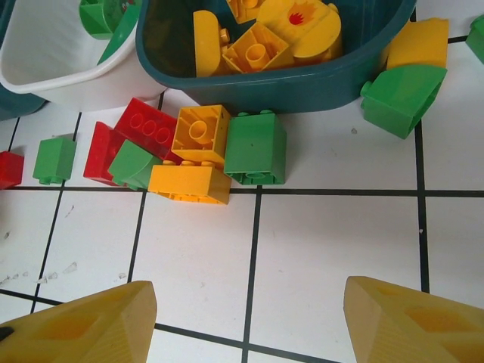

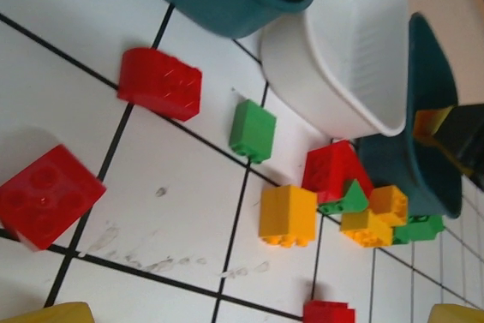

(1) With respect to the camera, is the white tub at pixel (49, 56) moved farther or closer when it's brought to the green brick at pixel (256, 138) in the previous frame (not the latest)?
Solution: closer
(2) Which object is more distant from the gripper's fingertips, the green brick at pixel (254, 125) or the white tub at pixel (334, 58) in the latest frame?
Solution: the white tub
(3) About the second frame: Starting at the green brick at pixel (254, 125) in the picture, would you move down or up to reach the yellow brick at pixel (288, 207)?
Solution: down
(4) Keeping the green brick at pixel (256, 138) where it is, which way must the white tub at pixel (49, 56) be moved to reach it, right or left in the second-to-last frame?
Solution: right
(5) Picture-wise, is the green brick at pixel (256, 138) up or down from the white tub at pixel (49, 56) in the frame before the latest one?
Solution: down
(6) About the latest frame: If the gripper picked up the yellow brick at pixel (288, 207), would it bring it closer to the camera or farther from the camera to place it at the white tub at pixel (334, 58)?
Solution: farther
